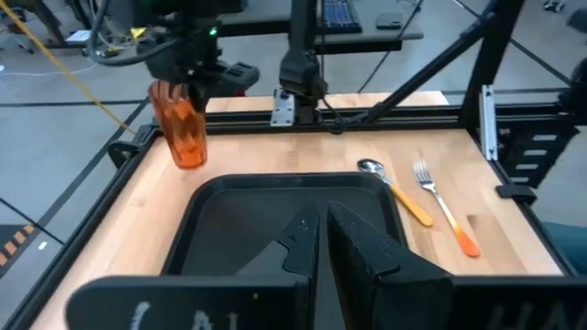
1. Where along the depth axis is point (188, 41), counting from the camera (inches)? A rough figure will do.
15 in or so.
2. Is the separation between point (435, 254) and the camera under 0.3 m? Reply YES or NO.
NO
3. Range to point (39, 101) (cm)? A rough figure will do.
The depth is 283 cm.
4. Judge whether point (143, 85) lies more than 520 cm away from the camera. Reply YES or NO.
NO
